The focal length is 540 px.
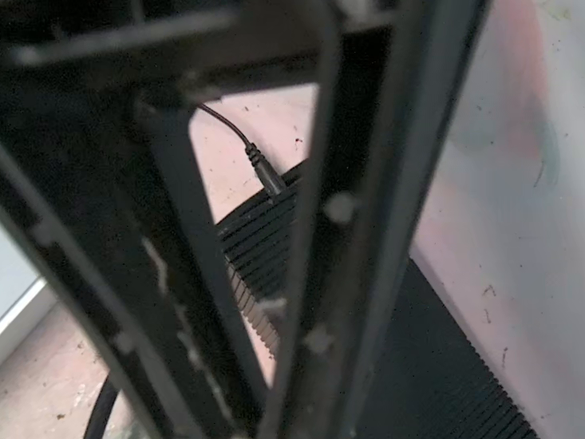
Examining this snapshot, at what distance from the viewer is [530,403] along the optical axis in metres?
0.24

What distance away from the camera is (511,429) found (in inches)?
8.08

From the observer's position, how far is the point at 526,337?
0.25 metres

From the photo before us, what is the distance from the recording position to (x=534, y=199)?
0.930 ft

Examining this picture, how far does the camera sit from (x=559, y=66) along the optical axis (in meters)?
0.32

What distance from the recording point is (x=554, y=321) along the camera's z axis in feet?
0.85
